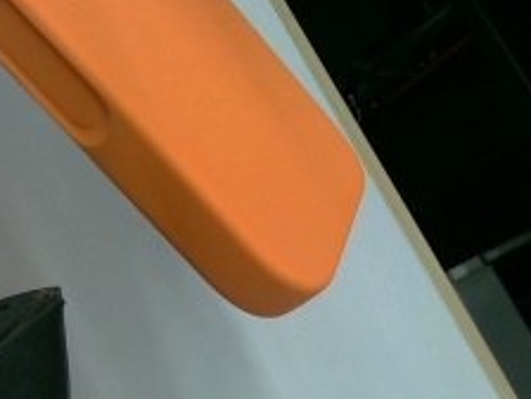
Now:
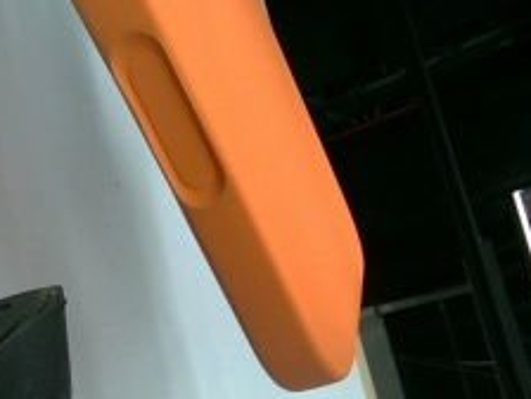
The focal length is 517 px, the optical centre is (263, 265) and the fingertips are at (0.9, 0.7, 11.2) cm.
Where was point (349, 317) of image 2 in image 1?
[336, 230]
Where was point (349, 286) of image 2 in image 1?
[335, 200]
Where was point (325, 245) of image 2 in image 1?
[286, 161]
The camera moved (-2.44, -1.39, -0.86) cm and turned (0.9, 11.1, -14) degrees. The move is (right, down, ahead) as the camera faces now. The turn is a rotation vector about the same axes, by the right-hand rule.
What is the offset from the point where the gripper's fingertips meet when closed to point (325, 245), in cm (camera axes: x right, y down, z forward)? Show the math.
In image 1: (286, 161)
Lens distortion: small
Without the rotation = (286, 161) rotated by (-0.9, -11.1, 14) degrees = (210, 165)
Parallax in x = 210 - 325 = -115 px
Pixels from centre = 210 - 263 = -53 px
Depth = (focal length * move right - pixels from centre * move ahead) / parallax = (517 * (-2.44) - (-53) * (-0.86)) / (-115) = (-1261.48 - 45.58) / (-115) = -1307.06 / (-115) = 11.4 cm
Right of the camera = (x - centre x) * depth / focal length = (325 - 263) * 11.4 / 517 = 1.4 cm
Down from the camera = (y - centre y) * depth / focal length = (245 - 265) * 11.4 / 517 = -0.4 cm
From the fingertips = (right, down, depth) - fingertips = (1.4, -0.4, 11.4) - (0.9, 0.7, 11.2) = (0.5, -1.1, 0.2) cm
Is that point where the fingertips would close? yes
